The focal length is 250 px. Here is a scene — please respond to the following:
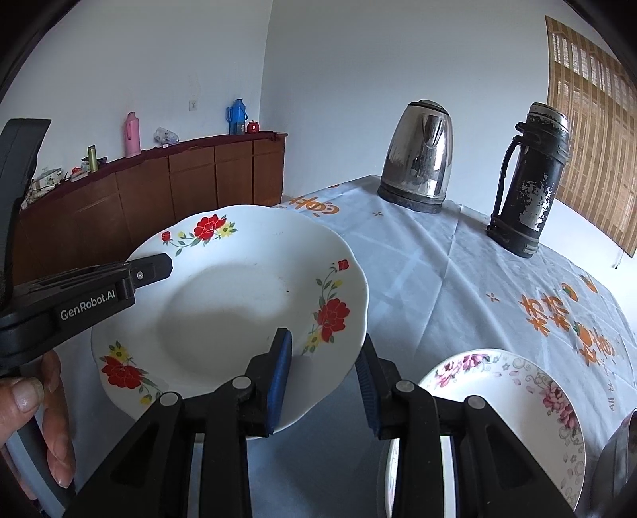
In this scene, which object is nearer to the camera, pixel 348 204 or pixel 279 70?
pixel 348 204

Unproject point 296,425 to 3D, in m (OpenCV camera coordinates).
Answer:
(-0.015, 0.094, 0.131)

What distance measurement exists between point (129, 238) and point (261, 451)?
1805 millimetres

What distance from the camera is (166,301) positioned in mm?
153

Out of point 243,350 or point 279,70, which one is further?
point 279,70

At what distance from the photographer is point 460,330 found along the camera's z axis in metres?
0.21

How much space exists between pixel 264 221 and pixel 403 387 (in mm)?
157

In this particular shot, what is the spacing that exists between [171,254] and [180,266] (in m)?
0.01

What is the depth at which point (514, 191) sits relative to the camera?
1.176ft

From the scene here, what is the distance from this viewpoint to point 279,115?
2037 mm

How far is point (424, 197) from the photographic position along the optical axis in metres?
0.47

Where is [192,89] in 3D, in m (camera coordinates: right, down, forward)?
(-1.122, -1.621, 1.457)

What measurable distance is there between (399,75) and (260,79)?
149.0 centimetres

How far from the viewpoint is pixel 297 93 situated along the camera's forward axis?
1.81 metres

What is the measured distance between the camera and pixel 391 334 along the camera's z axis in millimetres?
202

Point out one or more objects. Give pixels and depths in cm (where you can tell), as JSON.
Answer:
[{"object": "worn black vacuum flask", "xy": [530, 179]}, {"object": "steel electric kettle", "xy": [420, 159], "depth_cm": 43.7}]

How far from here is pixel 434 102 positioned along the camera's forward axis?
0.39 meters

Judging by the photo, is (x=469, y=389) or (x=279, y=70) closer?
(x=469, y=389)
